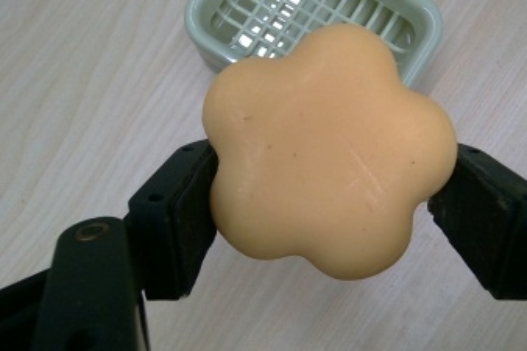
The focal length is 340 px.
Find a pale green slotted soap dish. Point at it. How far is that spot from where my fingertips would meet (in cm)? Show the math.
Where the fingertips would meet: pixel (336, 183), depth ≈ 11.2 cm
Pale green slotted soap dish: pixel (251, 16), depth ≈ 19.3 cm
Ahead = object depth - fingertip depth = 19.3 - 11.2 = 8.1 cm
Right of the fingertips ≈ -4.1 cm
Down from the fingertips ≈ -9.1 cm
Total distance = sqrt(ahead^2 + right^2 + down^2) = sqrt(8.1^2 + (-4.1)^2 + (-9.1)^2) = 12.9 cm
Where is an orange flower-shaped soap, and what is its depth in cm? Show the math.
Location: (334, 144)
Opposite edges: (287, 57), (373, 273)
Size in pixels = sqrt((373 - 287)^2 + (273 - 57)^2) = 232 px
Physical size ≈ 5.5 cm
Distance = focal length * physical size / size in pixels = 340 * 5.5 / 232 = 8.1 cm
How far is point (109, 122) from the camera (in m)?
0.202
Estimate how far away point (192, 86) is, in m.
0.203
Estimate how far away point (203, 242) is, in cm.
8.2
